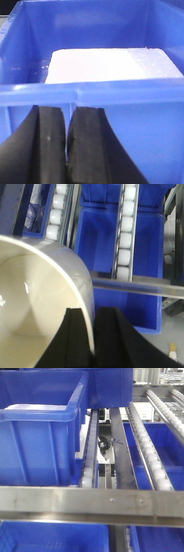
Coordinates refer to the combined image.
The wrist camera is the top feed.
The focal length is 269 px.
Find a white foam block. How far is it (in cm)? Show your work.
Position in the image: (114, 64)
Edge pixels: (48, 67), (171, 61)
Apparent size = √((171 - 48)² + (67 - 61)²) = 123 px
Real size ≈ 23.7 cm
Depth = focal length × real size / apparent size = 269 × 23.7 / 123 = 51.8 cm
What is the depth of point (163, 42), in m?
0.588
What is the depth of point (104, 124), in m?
0.104
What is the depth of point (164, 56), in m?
0.545
